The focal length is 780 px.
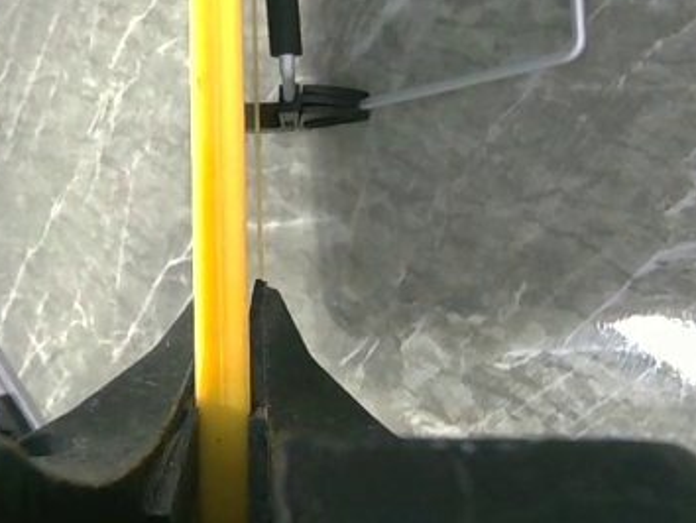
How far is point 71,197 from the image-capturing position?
0.559m

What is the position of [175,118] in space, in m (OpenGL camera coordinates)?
(-0.105, 0.086, -0.457)

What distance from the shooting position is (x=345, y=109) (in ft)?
1.146

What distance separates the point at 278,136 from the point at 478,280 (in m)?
0.136

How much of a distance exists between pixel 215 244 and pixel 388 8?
269 mm

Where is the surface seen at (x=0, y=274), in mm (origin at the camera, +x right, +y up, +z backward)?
(-312, -12, -669)

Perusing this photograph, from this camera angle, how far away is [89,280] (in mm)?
551

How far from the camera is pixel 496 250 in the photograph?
31.2 centimetres

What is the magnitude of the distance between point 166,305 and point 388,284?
18.6 cm

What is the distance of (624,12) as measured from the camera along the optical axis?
267 millimetres

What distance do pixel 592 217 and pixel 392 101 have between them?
10.3cm

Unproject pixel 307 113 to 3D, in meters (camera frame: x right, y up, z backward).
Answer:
(-0.019, 0.069, -0.354)

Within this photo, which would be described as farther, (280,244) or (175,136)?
(175,136)

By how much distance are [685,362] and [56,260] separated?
1.530 ft

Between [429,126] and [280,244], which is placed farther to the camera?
[280,244]

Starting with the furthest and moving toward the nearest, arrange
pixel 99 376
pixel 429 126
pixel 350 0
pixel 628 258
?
pixel 99 376 → pixel 350 0 → pixel 429 126 → pixel 628 258

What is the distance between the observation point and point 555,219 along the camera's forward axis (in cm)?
29.3

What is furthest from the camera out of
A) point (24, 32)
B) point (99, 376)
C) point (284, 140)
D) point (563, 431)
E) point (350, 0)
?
point (24, 32)

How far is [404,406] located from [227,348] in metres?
0.267

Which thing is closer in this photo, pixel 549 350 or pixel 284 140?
pixel 549 350

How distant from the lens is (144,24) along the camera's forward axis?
471 millimetres

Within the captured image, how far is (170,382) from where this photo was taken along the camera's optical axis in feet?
0.315

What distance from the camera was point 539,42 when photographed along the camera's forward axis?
29.0 cm
